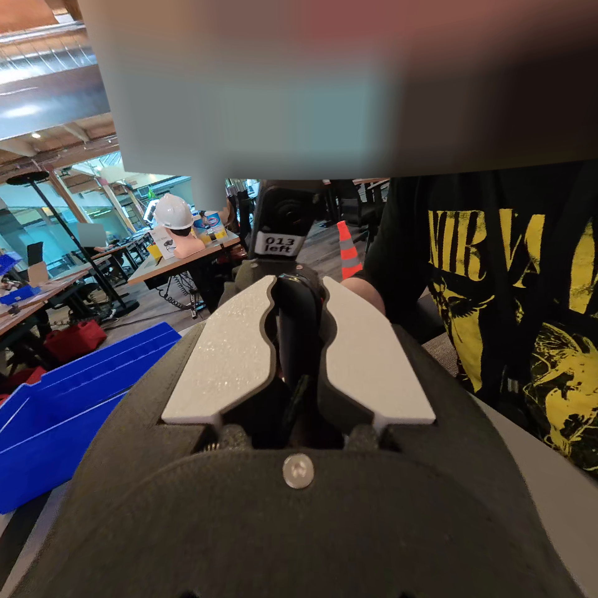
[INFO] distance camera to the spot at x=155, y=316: 315.4 cm
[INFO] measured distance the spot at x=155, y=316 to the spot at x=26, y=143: 509.7 cm
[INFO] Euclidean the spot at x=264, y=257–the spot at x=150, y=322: 332.9 cm
